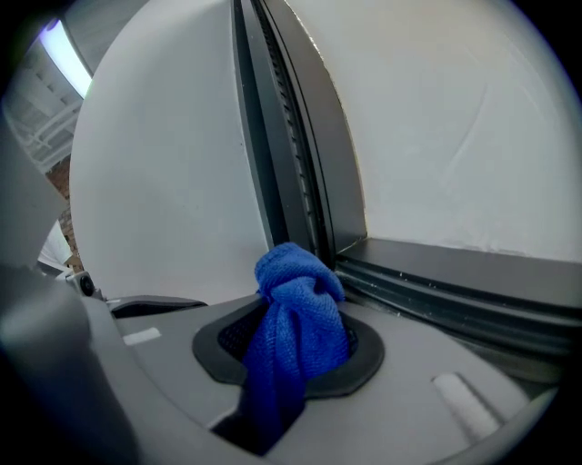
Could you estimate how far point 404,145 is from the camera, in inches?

About 3.5in from the camera.

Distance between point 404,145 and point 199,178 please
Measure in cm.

~22.4cm

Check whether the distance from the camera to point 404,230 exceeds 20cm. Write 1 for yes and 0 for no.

0

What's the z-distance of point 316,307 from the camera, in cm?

Somewhere near 7.3cm.

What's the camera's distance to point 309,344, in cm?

I'd estimate 7.3cm.

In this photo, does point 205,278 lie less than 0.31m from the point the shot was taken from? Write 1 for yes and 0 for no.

1

